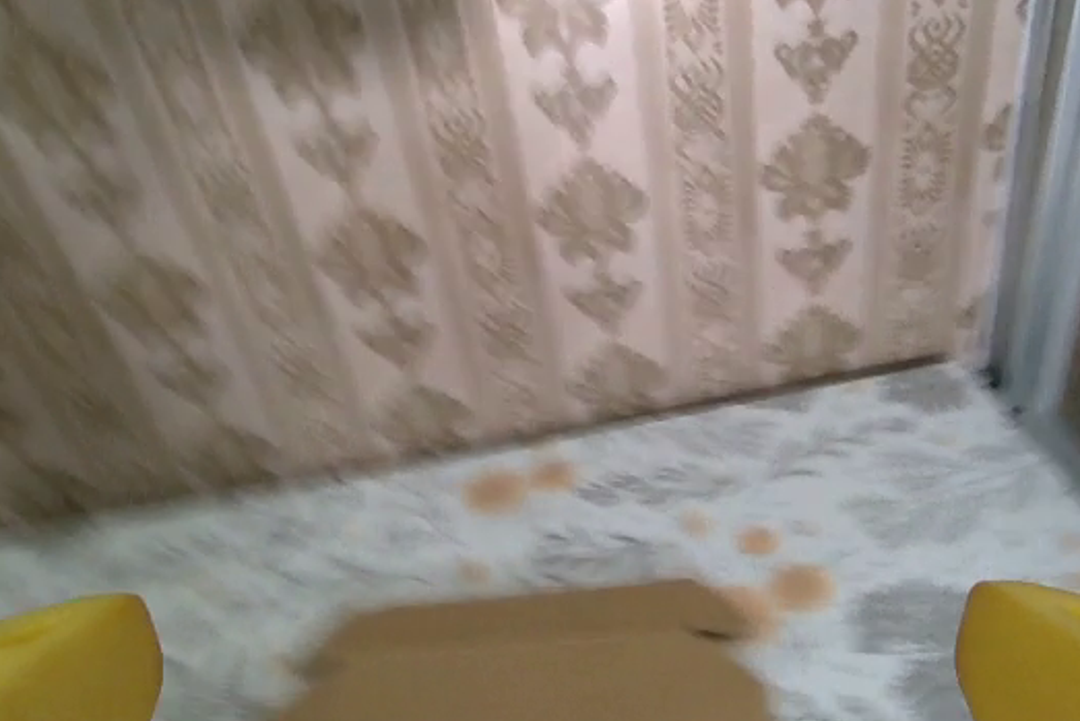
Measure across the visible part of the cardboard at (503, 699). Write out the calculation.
Real span ≈ 23.9 cm
Edges: (300, 699), (763, 699)
Span in pixels = 763 - 300 = 463 px
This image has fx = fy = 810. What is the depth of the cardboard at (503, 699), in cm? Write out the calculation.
Depth = focal length · real span / span in pixels = 810 · 23.9 / 463 = 41.8 cm
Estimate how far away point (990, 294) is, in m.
0.565
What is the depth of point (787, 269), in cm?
54.1
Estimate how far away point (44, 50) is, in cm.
42.5
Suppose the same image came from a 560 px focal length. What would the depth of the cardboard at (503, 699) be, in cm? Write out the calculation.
Depth = focal length · real span / span in pixels = 560 · 23.9 / 463 = 28.9 cm
